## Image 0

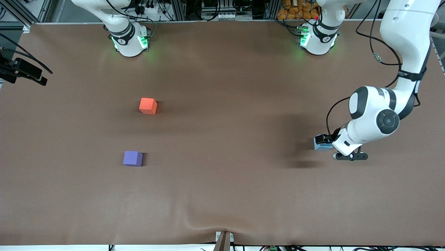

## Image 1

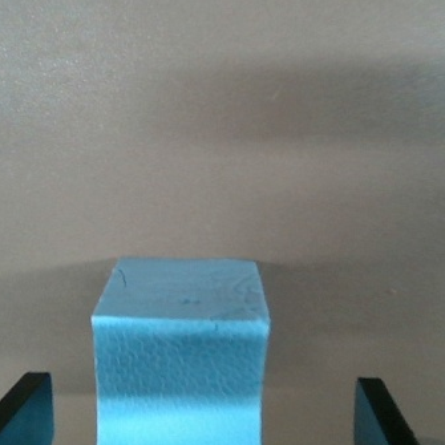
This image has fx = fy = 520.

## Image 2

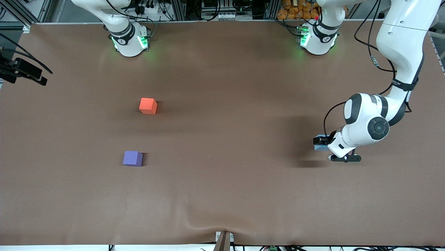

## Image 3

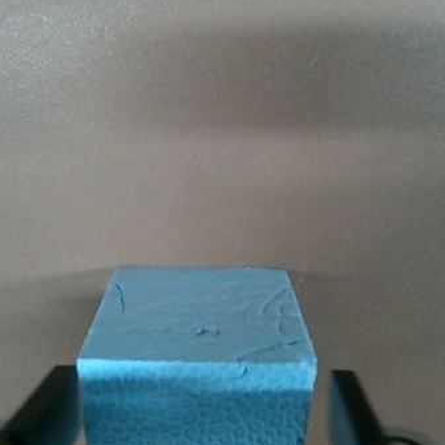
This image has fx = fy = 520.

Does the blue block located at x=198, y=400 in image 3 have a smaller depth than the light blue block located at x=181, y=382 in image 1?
Yes.
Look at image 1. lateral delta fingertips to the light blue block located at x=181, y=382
Left 8 mm.
